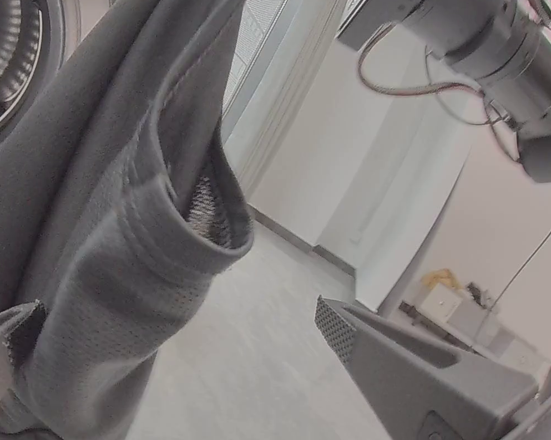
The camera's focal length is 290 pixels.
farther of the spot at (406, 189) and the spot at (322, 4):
The spot at (406, 189).
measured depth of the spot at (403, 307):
8.4 ft.
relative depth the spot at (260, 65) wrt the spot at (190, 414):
4.5 ft.
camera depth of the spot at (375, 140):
8.3 ft.
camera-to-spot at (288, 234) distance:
8.5 ft.
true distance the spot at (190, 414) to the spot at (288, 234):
6.9 ft.
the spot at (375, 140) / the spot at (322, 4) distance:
4.0 ft.
